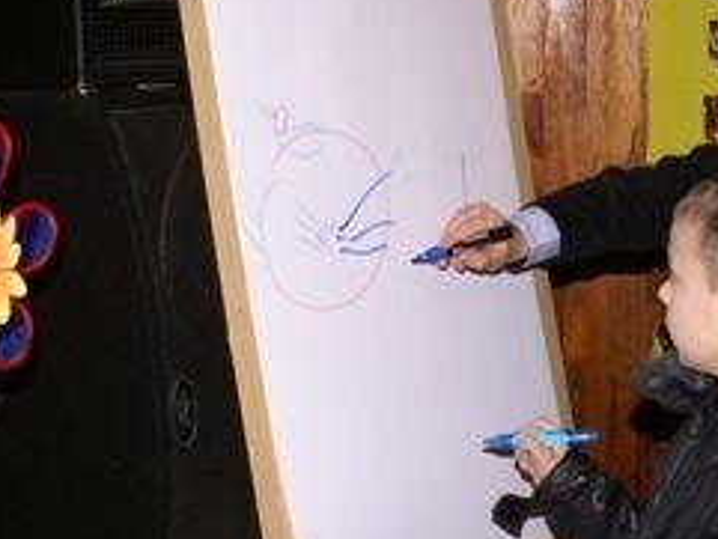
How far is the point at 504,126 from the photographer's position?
2012 mm

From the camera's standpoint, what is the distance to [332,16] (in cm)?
167

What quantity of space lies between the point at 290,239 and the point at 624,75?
1.54 metres

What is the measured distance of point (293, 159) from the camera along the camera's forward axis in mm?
1571

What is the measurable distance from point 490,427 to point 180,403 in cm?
45

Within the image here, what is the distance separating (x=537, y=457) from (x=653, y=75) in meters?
1.44

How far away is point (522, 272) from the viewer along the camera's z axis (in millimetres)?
1971

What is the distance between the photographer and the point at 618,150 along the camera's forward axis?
2.91 meters

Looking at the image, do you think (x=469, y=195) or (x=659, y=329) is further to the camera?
(x=659, y=329)

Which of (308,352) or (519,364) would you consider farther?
(519,364)

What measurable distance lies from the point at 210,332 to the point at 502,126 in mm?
592

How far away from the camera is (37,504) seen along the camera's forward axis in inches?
69.3

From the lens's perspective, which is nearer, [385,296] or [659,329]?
[385,296]

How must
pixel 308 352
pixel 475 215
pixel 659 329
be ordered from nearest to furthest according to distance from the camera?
pixel 308 352 < pixel 475 215 < pixel 659 329

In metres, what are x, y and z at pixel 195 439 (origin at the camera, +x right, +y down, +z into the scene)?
(-0.21, 0.22, 1.69)

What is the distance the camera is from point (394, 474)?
166 centimetres

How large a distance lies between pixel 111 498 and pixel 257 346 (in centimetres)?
34

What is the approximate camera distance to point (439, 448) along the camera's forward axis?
1740 millimetres

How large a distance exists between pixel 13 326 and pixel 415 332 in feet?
1.71

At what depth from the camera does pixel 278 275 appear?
153cm

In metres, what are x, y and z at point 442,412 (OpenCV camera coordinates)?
(0.12, 0.20, 1.76)

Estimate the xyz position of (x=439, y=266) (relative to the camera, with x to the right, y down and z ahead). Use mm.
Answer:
(114, -4, 1800)

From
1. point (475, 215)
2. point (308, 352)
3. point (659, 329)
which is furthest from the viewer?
point (659, 329)
